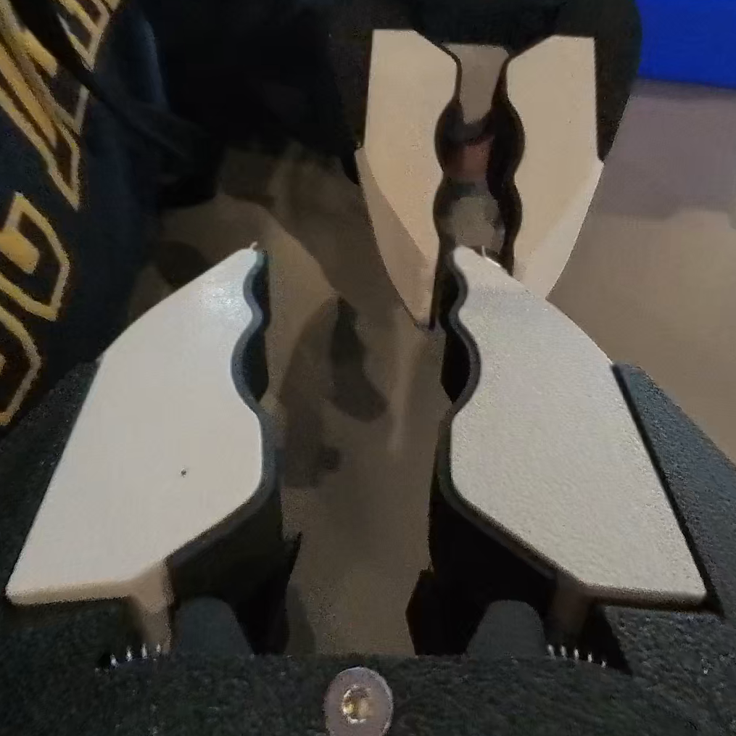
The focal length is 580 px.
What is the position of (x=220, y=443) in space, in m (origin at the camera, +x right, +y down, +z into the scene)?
(-0.020, 0.009, 0.079)

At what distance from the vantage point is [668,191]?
27.9cm

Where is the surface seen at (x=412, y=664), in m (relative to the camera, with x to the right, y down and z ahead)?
(0.004, 0.025, 0.054)

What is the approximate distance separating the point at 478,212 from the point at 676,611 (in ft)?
0.748

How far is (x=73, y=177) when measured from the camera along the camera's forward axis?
0.458ft

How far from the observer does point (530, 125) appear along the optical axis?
0.162m

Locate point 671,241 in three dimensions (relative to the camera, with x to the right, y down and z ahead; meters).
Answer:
(0.135, -0.058, 0.259)

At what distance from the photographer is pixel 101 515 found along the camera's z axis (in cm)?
7.0

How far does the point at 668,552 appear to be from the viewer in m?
0.068

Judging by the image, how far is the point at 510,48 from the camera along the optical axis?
0.184 m

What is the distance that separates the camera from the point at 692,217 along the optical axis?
27.0 cm

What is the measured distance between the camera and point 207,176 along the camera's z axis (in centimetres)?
25.2

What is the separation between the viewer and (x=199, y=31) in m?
0.234
